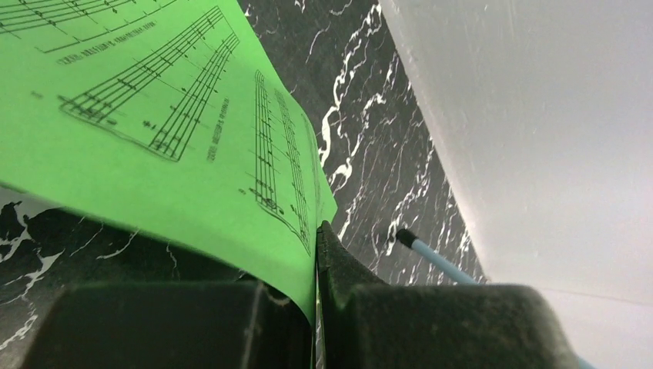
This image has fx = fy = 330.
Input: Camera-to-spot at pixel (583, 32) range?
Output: The scene depth at the spot at pixel (583, 32) is 33.2 centimeters.
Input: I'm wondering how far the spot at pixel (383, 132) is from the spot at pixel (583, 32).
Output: The straight-line distance between the spot at pixel (583, 32) and the spot at pixel (383, 132) is 22.0 centimeters.
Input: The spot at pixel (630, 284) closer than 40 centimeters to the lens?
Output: nope
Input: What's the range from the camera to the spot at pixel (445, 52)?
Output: Seen from the camera, the spot at pixel (445, 52) lies at a depth of 39.9 centimeters.
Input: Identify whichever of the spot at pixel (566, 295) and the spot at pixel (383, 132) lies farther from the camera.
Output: Comparing the spot at pixel (383, 132) and the spot at pixel (566, 295), the more distant object is the spot at pixel (566, 295).
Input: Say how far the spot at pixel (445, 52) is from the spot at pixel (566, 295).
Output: Measured point to point, the spot at pixel (445, 52) and the spot at pixel (566, 295) are 69.9 centimeters apart.
